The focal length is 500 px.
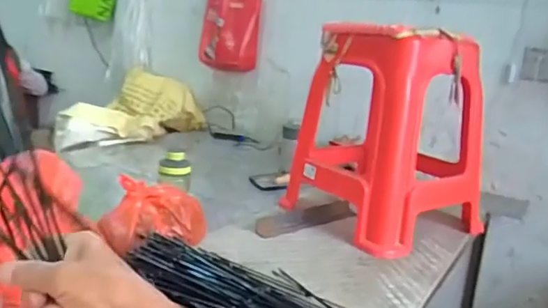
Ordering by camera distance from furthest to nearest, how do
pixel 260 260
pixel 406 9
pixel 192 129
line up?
pixel 192 129, pixel 406 9, pixel 260 260

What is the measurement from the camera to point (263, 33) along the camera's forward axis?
2320mm

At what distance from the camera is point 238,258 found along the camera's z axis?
3.492 ft

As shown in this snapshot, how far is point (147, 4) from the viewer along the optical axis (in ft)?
8.797

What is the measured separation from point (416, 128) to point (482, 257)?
0.986 m

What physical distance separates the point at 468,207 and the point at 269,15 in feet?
4.352

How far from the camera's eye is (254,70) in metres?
2.324

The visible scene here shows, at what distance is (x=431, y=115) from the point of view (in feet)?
6.296

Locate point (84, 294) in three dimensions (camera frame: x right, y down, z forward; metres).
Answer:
(-0.128, 0.095, 0.337)

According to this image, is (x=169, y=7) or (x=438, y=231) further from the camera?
(x=169, y=7)

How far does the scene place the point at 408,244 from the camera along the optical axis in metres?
1.161

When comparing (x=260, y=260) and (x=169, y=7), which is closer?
(x=260, y=260)

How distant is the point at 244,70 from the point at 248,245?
1.306m

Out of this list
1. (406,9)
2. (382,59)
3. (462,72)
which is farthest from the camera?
(406,9)

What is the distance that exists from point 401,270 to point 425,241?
0.709 feet

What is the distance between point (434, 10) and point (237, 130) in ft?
3.418

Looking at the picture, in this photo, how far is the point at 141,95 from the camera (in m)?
2.429

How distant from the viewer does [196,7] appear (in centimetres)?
264.3

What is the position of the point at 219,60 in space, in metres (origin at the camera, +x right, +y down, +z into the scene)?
(-0.249, -0.433, 2.298)

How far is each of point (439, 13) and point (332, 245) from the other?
1.144 meters

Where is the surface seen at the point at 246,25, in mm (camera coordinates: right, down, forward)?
(-123, -574, 2224)

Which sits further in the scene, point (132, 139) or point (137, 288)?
point (132, 139)

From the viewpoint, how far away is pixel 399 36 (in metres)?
1.138
